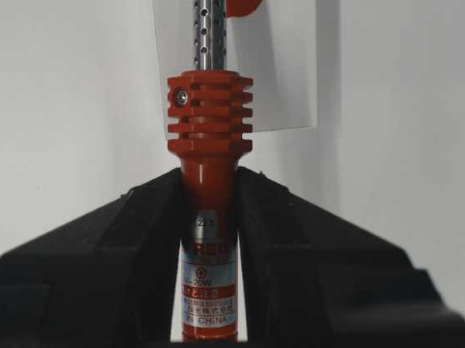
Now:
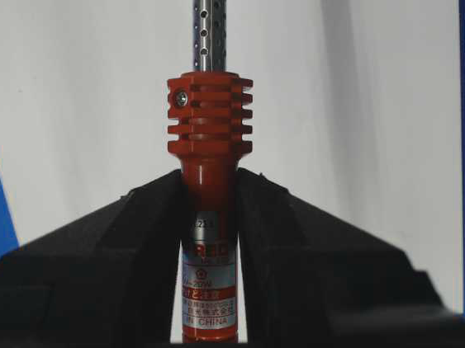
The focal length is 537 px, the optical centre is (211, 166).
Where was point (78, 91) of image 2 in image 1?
hidden
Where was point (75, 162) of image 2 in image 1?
hidden
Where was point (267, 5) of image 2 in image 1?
[305, 183]
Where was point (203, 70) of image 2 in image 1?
on the gripper
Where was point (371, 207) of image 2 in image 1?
out of view
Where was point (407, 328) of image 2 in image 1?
on the gripper
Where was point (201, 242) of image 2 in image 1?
moved
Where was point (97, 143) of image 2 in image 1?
hidden
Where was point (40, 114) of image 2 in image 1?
hidden
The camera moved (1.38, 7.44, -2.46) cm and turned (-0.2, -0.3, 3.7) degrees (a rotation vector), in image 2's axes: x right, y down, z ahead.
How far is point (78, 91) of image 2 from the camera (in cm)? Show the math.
In image 1: hidden, so can't triangulate
Estimated depth ≈ 23.8 cm
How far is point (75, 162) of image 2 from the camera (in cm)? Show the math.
In image 1: hidden, so can't triangulate
Estimated depth ≈ 24.7 cm
